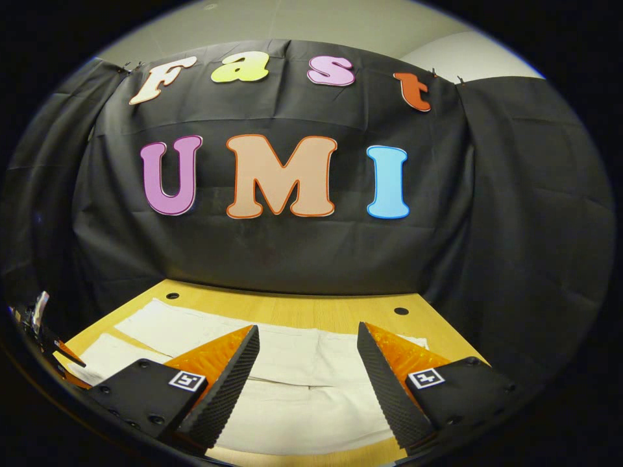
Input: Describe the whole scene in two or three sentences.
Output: A gripper with two black and orange fingers reaches over a light wooden table with white fabric lying on it. Behind the table hangs a black curtain with large colourful letters reading "Fast UMI". The view is rounded by a wide-angle lens, with dark edges around it.
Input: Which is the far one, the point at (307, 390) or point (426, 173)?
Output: point (426, 173)
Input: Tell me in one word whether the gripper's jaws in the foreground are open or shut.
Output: Open
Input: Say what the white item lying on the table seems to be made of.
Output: It seems to be made of fabric.
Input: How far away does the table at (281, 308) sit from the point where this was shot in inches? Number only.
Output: 23.6
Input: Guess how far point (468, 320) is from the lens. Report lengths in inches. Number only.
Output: 24.4
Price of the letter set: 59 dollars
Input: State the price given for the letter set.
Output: The letter set is priced at 59 dollars.
